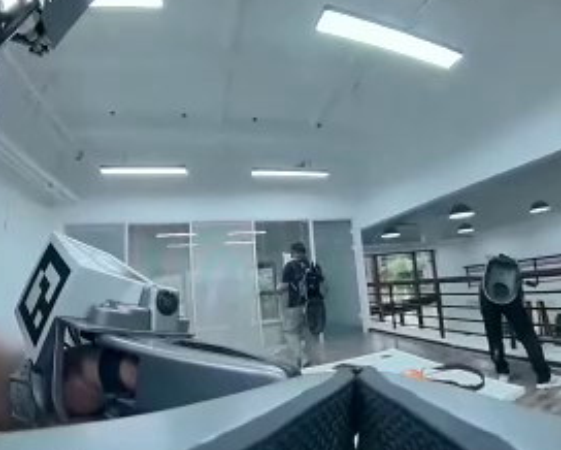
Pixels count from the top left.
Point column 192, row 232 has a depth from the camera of 550.9 cm.
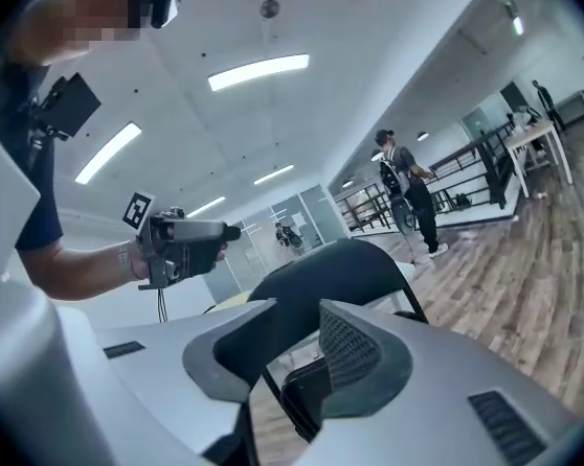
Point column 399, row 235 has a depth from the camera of 296.6 cm.
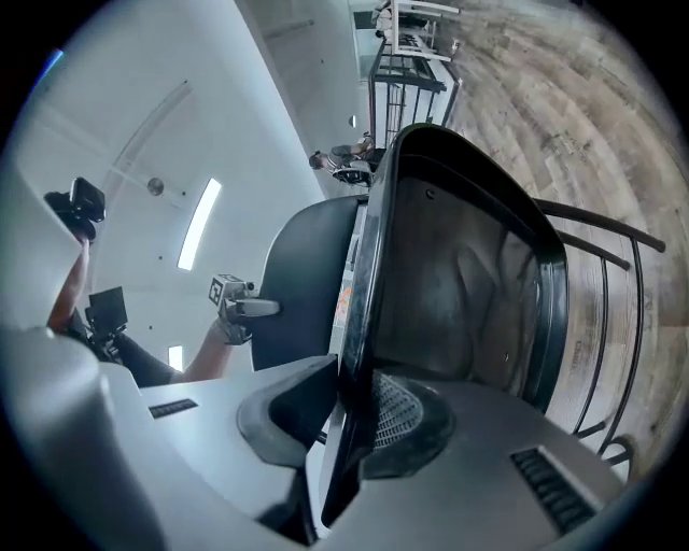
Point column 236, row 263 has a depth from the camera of 320.4 cm.
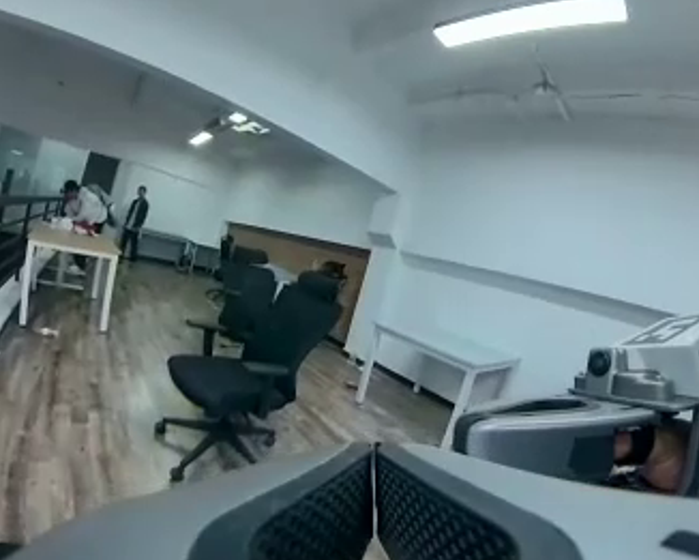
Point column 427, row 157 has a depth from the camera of 366.5 cm.
